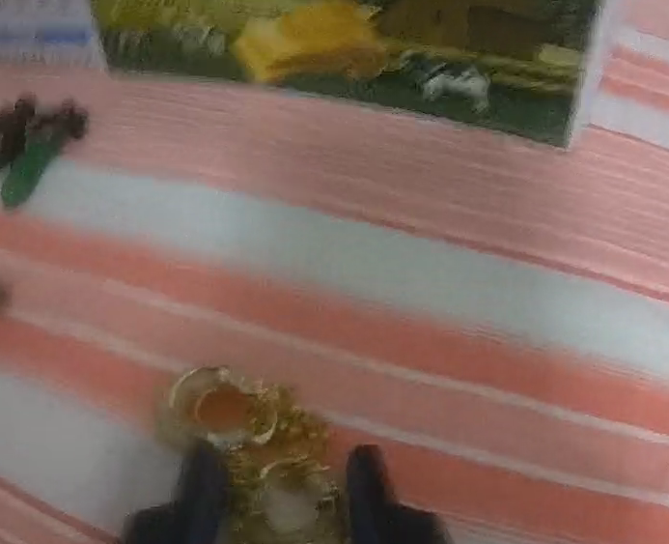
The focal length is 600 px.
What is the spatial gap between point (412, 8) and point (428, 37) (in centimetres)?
1.1

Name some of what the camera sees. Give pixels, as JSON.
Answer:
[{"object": "tangled gold chain jewelry", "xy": [263, 486]}]

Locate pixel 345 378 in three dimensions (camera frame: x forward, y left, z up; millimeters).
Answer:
(145, -3, -26)

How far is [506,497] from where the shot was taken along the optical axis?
0.12 meters

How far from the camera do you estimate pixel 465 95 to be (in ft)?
0.64

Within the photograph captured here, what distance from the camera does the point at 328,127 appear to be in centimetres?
20.5

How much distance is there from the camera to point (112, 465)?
12.8cm

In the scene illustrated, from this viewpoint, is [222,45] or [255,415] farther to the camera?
[222,45]

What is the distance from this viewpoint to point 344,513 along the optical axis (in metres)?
0.12

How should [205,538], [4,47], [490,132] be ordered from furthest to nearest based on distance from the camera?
[4,47] → [490,132] → [205,538]

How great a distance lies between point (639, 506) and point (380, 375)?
7.4 centimetres

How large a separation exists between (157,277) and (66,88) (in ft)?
0.40

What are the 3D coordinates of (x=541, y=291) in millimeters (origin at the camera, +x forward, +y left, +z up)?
(162, -59, -5)

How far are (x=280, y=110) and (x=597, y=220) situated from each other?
117 millimetres

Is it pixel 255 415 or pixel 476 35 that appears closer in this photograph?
pixel 255 415

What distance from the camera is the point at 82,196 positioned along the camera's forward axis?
185 millimetres

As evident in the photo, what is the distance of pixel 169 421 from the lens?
0.13 m

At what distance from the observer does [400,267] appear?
0.17 meters
